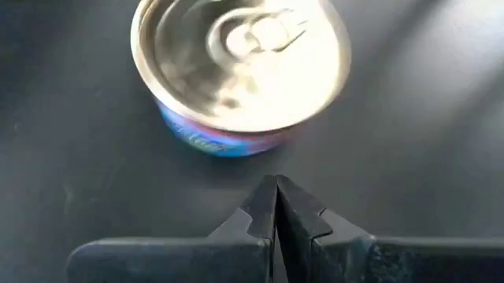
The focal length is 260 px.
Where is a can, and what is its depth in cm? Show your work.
Pixel: (242, 60)
Edge pixels: (142, 78), (346, 78)
Size in pixels = 346 - 142 = 204 px
Physical size ~ 7.5 cm
Distance from the camera = focal length * physical size / size in pixels = 260 * 7.5 / 204 = 9.6 cm
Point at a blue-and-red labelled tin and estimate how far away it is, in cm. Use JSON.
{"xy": [223, 144], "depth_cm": 10.2}
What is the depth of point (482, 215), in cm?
14.9
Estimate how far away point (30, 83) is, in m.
0.126
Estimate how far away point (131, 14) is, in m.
0.150
